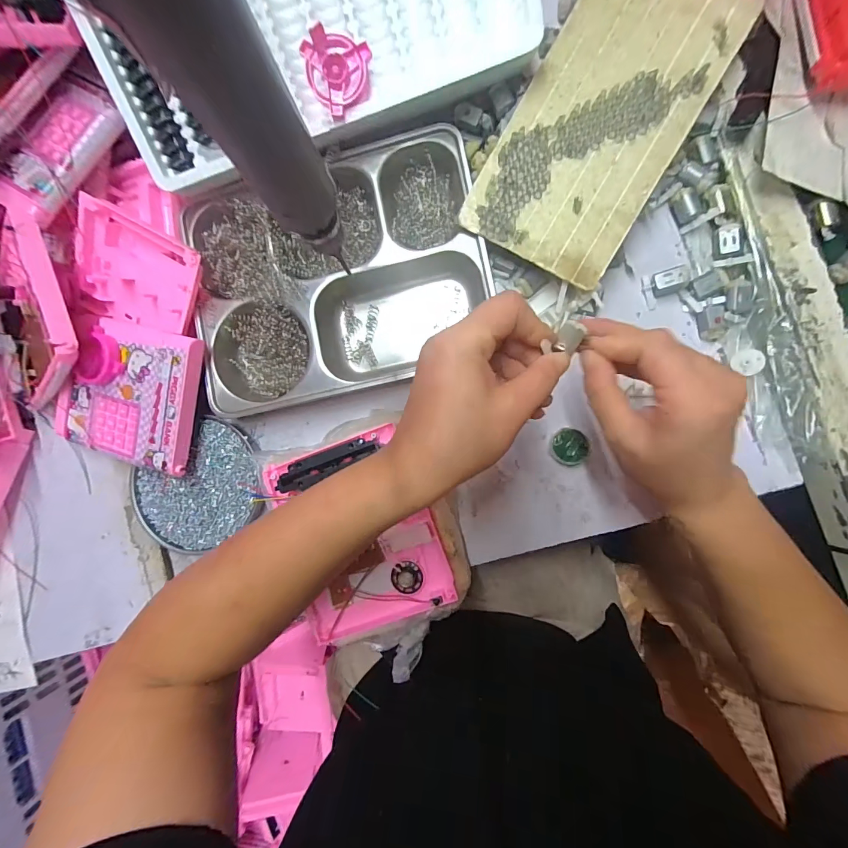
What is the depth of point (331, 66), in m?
0.301
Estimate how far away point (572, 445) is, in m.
0.342
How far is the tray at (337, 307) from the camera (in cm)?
37.6
